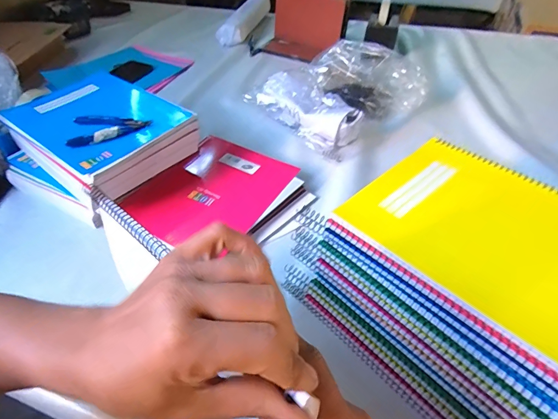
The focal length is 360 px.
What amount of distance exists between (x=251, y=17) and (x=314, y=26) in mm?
257

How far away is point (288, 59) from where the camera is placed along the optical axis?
0.992 m

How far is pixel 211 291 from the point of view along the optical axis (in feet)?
0.526

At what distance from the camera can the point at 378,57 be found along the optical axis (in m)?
0.734

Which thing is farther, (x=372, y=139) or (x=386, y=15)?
(x=386, y=15)

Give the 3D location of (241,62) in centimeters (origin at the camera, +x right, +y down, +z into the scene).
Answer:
(-9.8, -37.9, 93.5)

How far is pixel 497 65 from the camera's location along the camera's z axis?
3.074ft

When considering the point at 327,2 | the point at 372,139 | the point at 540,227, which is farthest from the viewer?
the point at 327,2

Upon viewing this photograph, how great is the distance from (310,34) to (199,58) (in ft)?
1.011

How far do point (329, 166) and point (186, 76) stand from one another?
0.491 metres

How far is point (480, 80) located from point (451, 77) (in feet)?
0.203

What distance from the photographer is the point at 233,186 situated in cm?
60.1

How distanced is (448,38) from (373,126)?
530 millimetres

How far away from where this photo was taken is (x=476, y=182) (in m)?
0.413

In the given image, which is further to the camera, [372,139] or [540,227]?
[372,139]

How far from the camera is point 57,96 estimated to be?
0.585 meters

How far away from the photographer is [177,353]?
0.462 feet

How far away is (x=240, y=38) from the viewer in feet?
3.286

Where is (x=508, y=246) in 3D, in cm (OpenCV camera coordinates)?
(21.2, 3.4, 36.1)

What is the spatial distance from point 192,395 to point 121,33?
3.976 ft

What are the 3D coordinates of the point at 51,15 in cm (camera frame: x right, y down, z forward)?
(-68.7, -58.7, 103.6)

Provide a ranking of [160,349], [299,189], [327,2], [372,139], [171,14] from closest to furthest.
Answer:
[160,349], [299,189], [372,139], [327,2], [171,14]

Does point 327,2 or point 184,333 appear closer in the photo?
point 184,333
